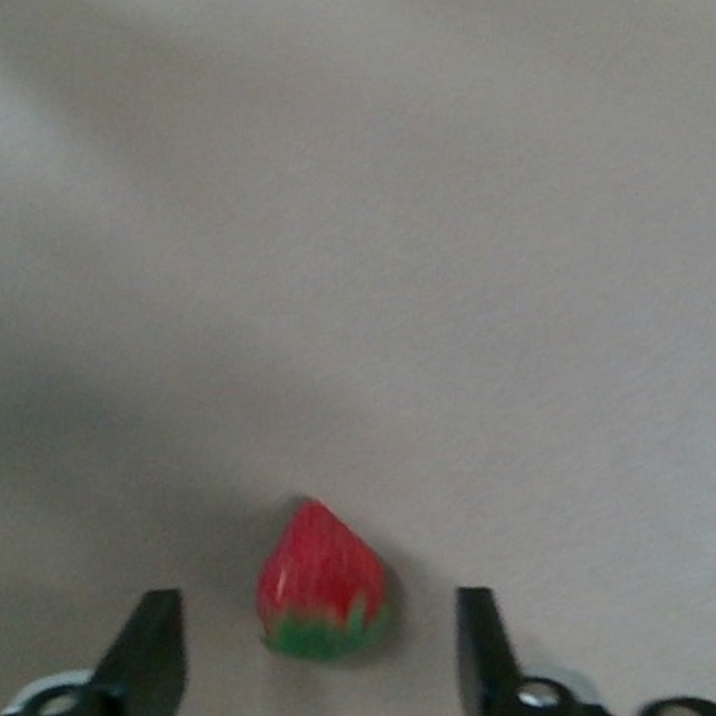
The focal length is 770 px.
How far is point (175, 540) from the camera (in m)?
0.208
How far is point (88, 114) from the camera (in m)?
0.236
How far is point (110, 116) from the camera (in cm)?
23.5
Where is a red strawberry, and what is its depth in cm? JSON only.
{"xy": [322, 599], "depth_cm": 19.0}
